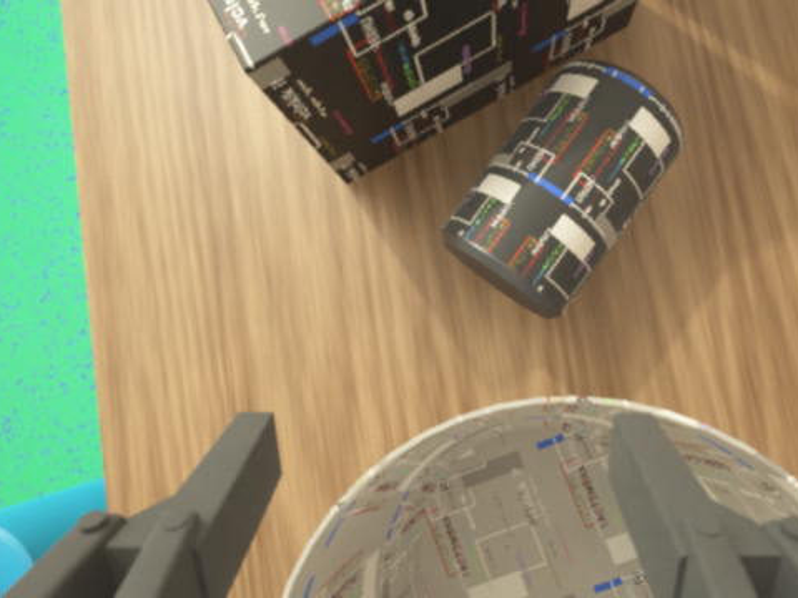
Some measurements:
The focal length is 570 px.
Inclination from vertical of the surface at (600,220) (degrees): 47
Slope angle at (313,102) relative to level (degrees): 90
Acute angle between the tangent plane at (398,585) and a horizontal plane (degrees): 78
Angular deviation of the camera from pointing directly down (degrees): 12
